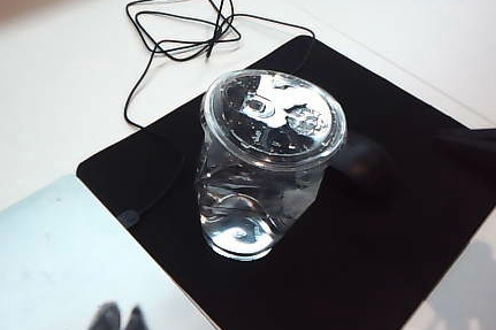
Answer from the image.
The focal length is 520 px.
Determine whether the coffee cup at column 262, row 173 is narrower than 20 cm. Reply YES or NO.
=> YES
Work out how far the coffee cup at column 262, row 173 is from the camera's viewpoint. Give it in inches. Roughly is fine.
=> 13
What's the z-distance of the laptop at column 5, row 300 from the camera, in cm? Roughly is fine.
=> 38
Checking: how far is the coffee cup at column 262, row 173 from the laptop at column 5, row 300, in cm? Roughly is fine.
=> 21
